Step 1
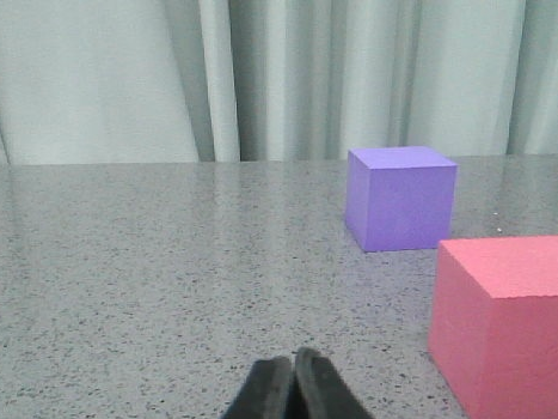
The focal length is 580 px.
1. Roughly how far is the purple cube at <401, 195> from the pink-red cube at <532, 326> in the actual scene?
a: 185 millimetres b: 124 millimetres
a: 185 millimetres
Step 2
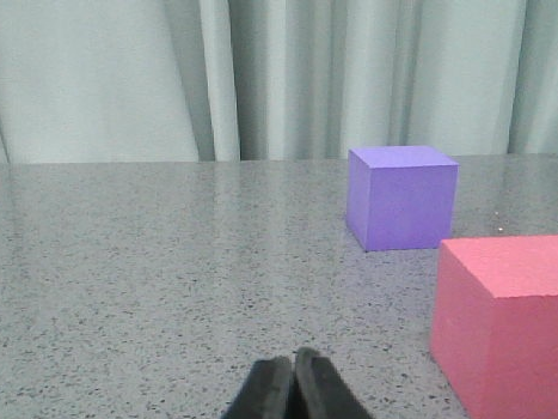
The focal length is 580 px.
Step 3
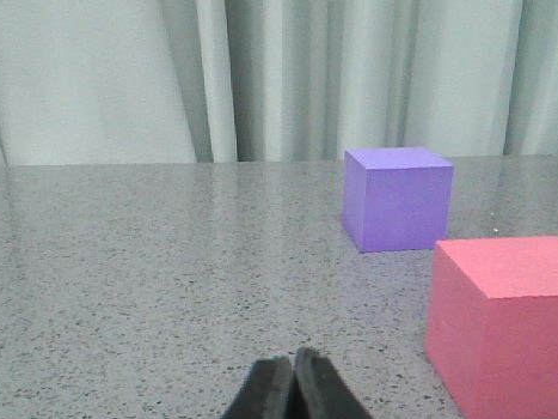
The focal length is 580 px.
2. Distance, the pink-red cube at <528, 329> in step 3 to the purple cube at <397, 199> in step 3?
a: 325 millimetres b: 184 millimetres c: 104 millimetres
b: 184 millimetres
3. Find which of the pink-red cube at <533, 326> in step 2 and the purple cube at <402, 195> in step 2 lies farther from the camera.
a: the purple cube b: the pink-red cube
a: the purple cube
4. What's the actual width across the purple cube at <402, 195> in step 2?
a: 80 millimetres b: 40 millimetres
a: 80 millimetres
